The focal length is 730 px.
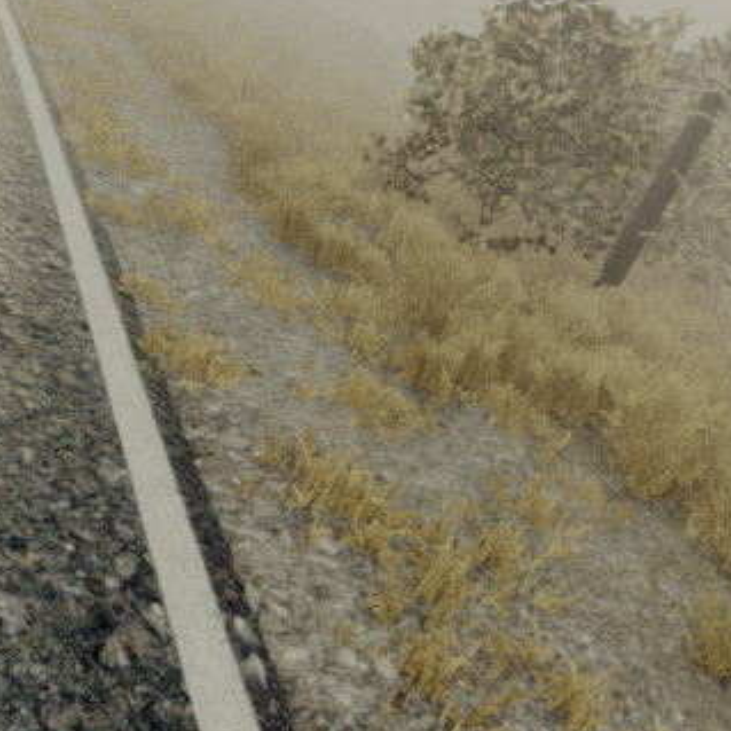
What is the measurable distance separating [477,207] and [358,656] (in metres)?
7.38

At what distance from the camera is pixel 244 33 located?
1856 centimetres

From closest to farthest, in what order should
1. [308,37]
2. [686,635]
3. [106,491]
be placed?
1. [106,491]
2. [686,635]
3. [308,37]

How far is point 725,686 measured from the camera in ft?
10.4

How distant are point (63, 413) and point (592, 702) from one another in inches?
82.9

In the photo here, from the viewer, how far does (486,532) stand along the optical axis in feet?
10.4

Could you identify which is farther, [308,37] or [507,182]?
[308,37]

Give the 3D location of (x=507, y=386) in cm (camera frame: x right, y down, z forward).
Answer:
(98, 12, 503)

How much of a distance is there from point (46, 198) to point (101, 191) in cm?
85

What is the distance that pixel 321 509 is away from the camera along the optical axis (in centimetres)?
314

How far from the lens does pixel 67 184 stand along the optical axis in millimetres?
4844

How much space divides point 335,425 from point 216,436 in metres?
0.74

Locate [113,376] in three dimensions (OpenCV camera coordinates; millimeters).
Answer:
(-1049, 34, 3120)

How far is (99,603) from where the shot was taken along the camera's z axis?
6.98 feet

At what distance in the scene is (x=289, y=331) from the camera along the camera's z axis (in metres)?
4.57

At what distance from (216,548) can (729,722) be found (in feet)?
6.99

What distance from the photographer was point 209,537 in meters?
2.60

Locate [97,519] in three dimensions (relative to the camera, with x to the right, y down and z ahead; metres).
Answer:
(-0.84, 0.47, 2.39)

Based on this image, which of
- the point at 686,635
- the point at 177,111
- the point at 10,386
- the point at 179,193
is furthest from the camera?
the point at 177,111

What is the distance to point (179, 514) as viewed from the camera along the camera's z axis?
8.46 feet

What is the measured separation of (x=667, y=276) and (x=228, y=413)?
8126 millimetres

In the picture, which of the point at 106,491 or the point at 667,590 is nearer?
the point at 106,491

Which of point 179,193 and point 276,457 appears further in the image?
point 179,193
